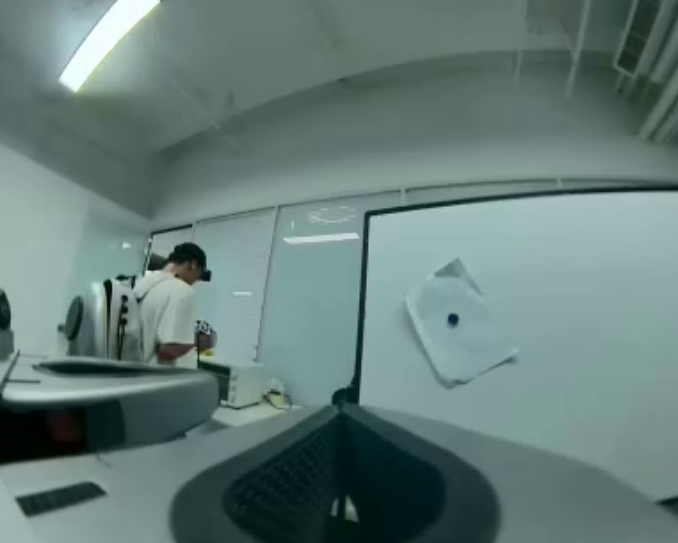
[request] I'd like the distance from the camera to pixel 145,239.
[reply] 330.0 cm
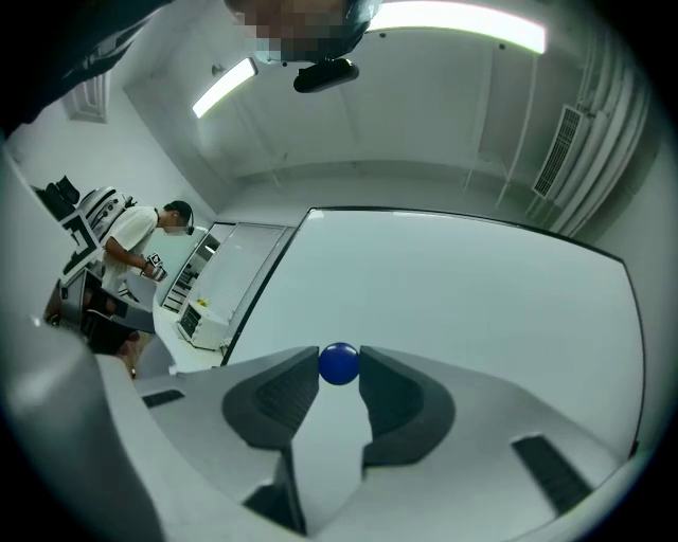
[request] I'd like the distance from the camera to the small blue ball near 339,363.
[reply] 10.1 cm
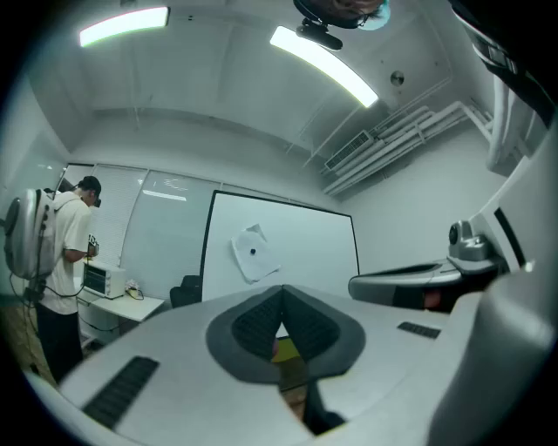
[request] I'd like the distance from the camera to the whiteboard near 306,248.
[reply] 88.8 cm
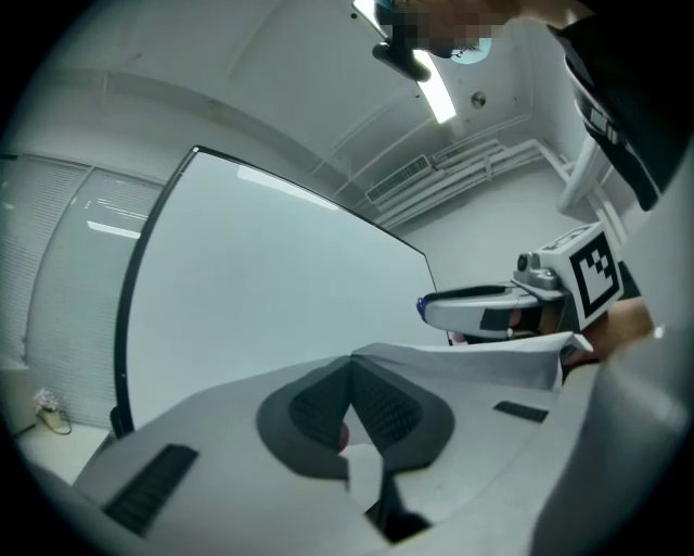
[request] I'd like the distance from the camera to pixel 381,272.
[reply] 55.7 cm
